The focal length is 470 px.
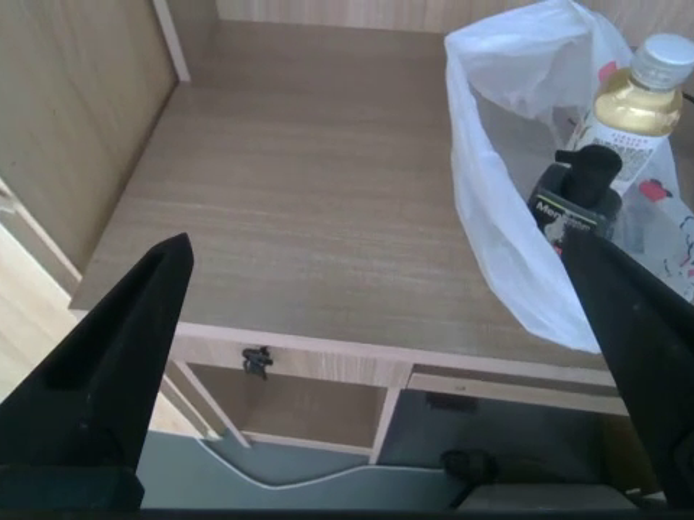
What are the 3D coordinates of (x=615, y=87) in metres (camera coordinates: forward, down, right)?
(0.380, -0.134, 0.209)

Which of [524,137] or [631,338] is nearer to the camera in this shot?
[631,338]

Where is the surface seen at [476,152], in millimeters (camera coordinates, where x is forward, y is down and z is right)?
(399, -88, 107)

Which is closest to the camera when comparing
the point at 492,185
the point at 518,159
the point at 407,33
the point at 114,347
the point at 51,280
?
the point at 114,347

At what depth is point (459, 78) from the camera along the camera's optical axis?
17.42 inches

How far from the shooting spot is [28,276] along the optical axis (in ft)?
1.451

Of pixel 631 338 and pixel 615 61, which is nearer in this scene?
pixel 631 338

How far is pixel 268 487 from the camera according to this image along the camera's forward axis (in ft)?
3.256

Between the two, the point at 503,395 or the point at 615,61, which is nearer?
the point at 615,61

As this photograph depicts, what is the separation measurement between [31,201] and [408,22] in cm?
52.4

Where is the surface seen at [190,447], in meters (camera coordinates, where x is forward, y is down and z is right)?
(1.033, 0.412, -0.343)

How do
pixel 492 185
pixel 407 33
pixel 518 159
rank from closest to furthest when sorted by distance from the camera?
1. pixel 492 185
2. pixel 518 159
3. pixel 407 33

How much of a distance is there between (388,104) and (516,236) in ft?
0.953

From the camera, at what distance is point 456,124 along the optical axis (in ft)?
1.433

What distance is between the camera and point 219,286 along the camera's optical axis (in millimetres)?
435

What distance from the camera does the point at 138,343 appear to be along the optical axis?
0.310ft

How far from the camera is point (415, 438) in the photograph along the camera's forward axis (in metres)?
1.059

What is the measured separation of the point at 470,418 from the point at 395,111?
770mm

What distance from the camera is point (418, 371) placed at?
497 millimetres

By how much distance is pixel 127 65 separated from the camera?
49.9 centimetres

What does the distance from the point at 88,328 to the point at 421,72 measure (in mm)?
614

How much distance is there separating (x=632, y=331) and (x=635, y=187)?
0.435 metres

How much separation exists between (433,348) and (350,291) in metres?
0.089
